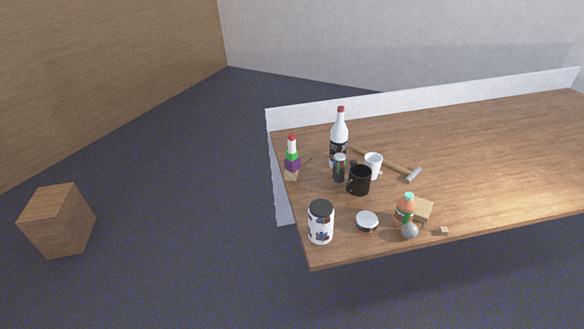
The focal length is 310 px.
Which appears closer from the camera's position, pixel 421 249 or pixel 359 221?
pixel 359 221

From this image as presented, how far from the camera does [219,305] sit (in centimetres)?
175.3

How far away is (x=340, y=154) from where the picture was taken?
1.287 m

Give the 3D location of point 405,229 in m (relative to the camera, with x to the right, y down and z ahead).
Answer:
(0.397, 0.228, 1.077)

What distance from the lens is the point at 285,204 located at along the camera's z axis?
6.815ft

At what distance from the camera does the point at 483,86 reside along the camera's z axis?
6.006 feet

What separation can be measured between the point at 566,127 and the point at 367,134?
1.040 m

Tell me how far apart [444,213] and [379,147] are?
47.3cm

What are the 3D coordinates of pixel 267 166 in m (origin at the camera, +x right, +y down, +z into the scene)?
(-0.218, 0.015, 2.744)

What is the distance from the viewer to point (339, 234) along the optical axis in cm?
112.6

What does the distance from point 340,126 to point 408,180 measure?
0.371 metres

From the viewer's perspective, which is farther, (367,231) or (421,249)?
(421,249)

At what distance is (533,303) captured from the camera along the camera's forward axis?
169.6 centimetres

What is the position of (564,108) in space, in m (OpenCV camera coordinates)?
(1.575, -0.322, 1.773)

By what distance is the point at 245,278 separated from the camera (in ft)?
6.176

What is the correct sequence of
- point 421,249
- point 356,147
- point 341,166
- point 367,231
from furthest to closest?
point 421,249 → point 356,147 → point 341,166 → point 367,231

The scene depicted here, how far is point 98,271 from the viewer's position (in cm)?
196.2

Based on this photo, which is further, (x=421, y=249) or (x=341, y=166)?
(x=421, y=249)

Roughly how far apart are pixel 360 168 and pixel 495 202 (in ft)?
1.780

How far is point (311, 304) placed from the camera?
1.738 meters

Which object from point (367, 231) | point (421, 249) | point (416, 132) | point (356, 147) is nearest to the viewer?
point (367, 231)

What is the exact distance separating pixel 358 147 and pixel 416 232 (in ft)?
1.938

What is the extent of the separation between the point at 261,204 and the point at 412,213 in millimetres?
1445
